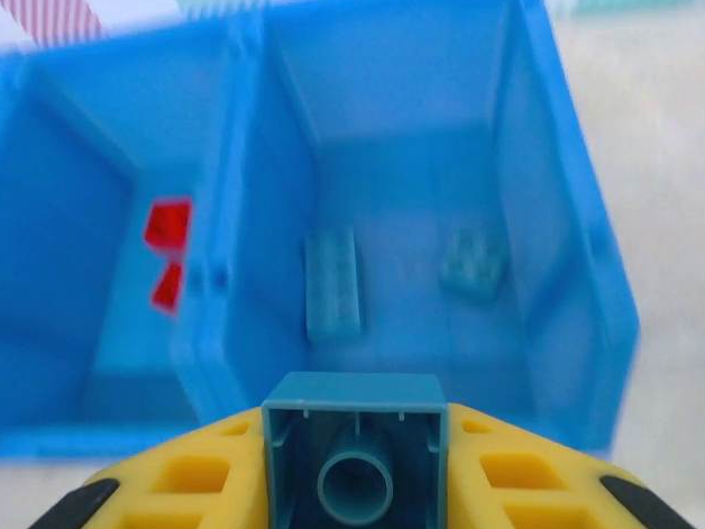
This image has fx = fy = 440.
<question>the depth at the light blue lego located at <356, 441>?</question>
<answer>about 74 millimeters</answer>
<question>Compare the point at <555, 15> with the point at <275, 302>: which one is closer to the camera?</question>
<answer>the point at <275, 302></answer>
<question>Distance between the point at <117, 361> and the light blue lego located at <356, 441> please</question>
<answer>about 271 millimeters</answer>
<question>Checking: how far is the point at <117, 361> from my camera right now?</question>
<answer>about 291 millimeters</answer>
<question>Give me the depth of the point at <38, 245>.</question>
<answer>about 262 millimeters</answer>
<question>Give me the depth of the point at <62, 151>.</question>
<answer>about 286 millimeters</answer>
